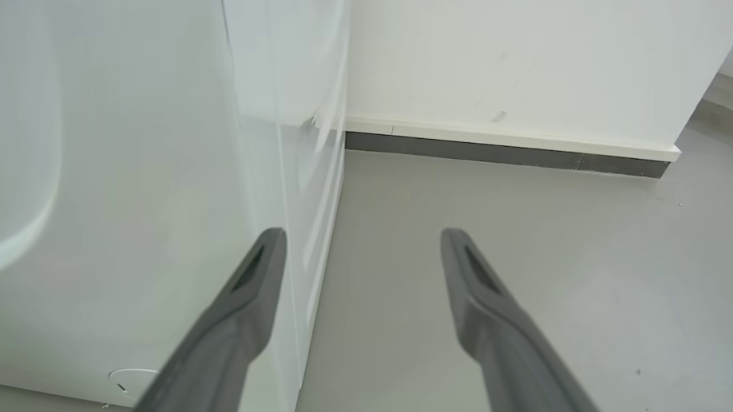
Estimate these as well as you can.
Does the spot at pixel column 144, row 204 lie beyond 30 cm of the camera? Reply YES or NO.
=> NO
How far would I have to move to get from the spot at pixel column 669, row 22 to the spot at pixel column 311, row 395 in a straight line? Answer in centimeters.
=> My estimate is 82.3 cm.
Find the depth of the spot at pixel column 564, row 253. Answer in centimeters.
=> I'd estimate 68.1 cm.
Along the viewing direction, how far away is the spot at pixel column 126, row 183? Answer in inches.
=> The depth is 7.6 in.
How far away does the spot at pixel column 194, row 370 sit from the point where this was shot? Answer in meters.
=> Estimated at 0.069 m.
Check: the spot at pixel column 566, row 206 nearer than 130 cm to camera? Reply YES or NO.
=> YES
